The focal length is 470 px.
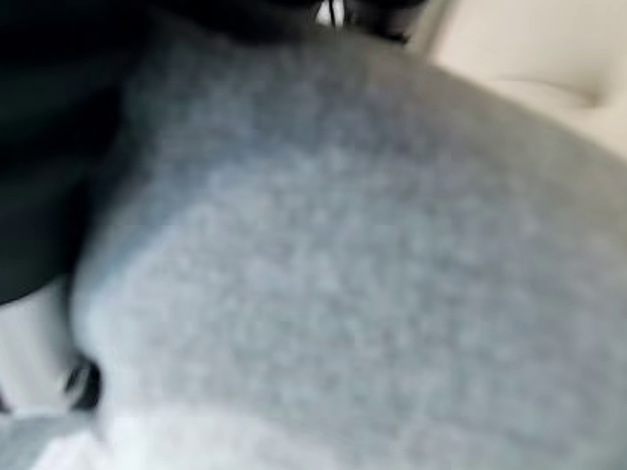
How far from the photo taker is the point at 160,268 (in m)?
0.07

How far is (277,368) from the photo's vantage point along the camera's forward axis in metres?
0.07

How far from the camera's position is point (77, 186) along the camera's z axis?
0.07 metres

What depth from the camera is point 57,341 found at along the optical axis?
0.246 ft

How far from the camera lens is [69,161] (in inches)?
2.28

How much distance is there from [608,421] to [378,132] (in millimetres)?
48

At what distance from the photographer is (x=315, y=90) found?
7.1cm

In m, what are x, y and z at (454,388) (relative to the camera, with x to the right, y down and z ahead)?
(0.019, 0.021, 0.069)

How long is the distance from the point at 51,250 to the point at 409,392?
0.181 ft

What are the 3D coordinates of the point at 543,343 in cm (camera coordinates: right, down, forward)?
(3.0, 1.4, 7.0)

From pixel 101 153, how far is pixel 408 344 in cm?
5.0

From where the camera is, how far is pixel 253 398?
7.0 centimetres

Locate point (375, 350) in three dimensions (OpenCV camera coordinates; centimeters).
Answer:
(0.8, 1.6, 6.9)

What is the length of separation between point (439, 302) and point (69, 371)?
0.06 m

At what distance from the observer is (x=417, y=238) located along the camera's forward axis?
69 millimetres

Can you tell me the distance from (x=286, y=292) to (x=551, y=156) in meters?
0.04

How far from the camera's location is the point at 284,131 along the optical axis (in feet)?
0.23

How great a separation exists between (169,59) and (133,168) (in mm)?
18
